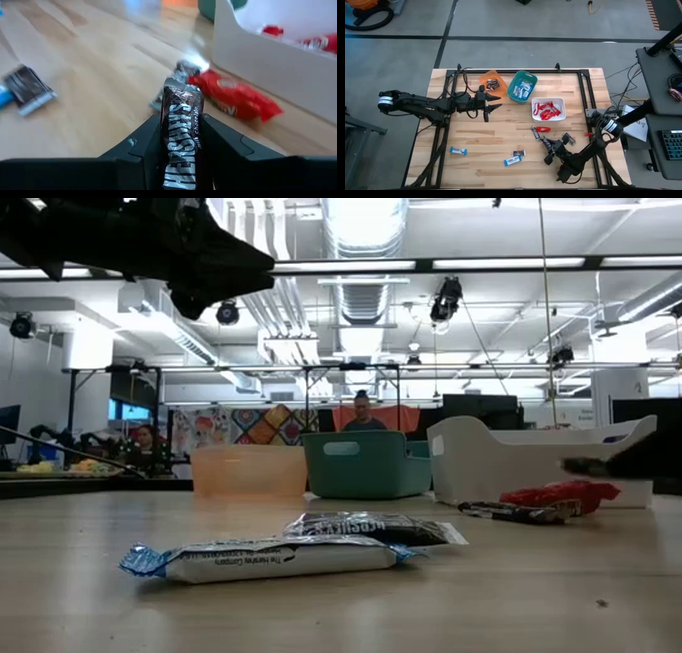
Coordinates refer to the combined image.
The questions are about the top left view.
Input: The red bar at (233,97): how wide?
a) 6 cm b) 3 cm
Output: b)
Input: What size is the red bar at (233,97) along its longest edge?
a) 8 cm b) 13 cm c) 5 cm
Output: a)
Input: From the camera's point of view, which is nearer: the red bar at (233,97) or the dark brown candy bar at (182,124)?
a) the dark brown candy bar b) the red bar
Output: a)
